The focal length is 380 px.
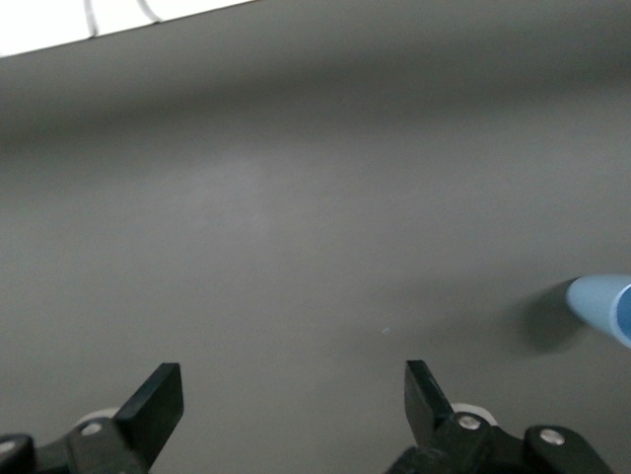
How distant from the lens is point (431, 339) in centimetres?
52.0

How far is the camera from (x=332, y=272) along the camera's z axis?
52.0 cm

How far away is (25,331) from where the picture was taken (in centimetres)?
54.5

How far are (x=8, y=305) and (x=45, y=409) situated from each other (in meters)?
0.16

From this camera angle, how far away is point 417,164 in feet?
1.66

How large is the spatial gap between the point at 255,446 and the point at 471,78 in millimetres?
583

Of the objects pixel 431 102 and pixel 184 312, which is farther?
pixel 184 312

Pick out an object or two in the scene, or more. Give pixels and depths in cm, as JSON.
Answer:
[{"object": "cup", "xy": [603, 309], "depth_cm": 44.5}]

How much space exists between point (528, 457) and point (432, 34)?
523 millimetres

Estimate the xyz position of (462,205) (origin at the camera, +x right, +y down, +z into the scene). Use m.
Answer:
(0.192, -0.047, 0.507)

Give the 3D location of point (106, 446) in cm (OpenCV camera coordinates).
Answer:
(-5.3, 5.2, 9.6)

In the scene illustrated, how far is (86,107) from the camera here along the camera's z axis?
0.52 m

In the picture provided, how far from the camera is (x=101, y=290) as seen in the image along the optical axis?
0.54 meters

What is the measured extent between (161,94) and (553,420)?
695mm

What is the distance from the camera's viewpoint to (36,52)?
52.1 centimetres

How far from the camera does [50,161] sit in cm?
52.8

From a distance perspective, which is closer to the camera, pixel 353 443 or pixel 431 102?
pixel 431 102
